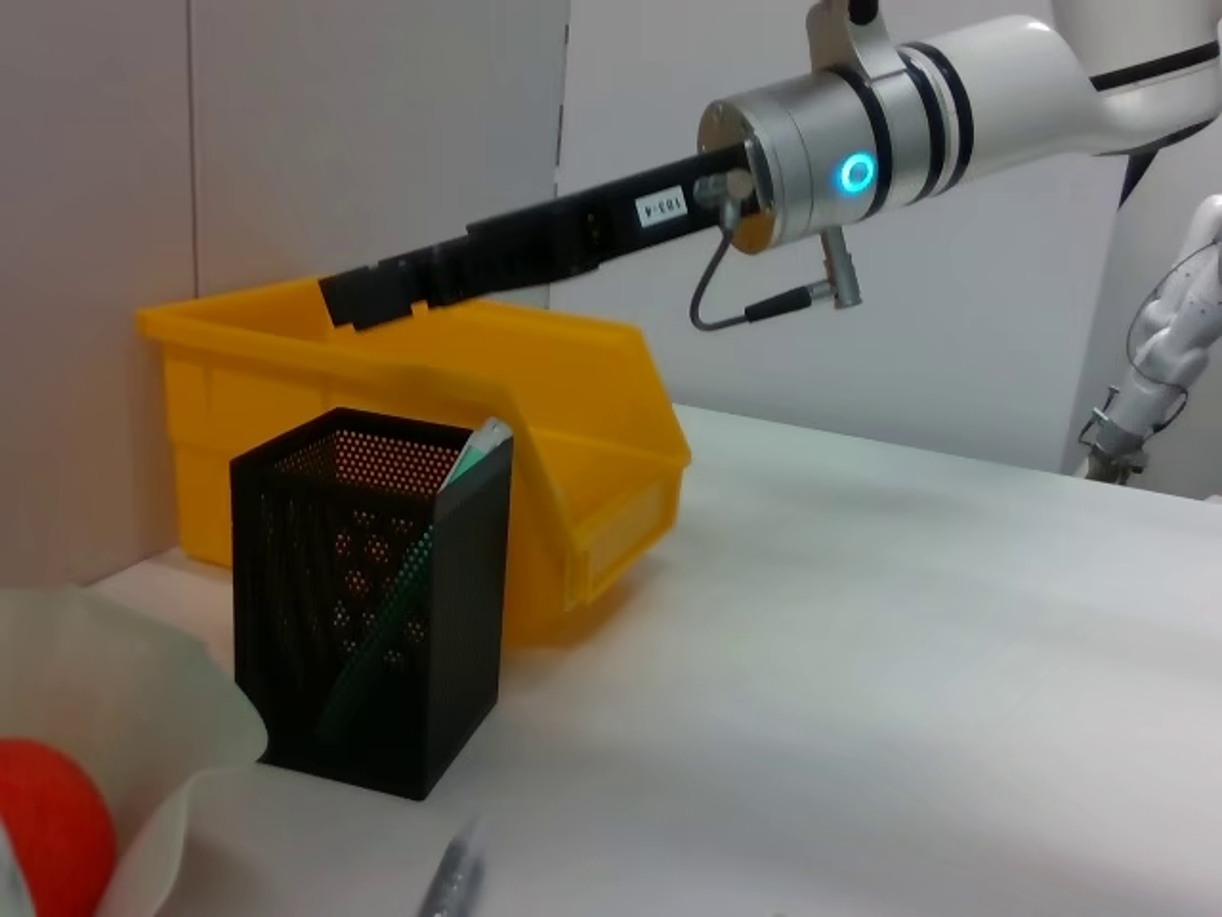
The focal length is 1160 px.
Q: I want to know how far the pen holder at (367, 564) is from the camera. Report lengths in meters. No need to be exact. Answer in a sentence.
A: Looking through the camera, the pen holder at (367, 564) is about 0.37 meters away.
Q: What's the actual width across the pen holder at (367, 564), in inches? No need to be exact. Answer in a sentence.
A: In reality, the pen holder at (367, 564) is 4 inches wide.
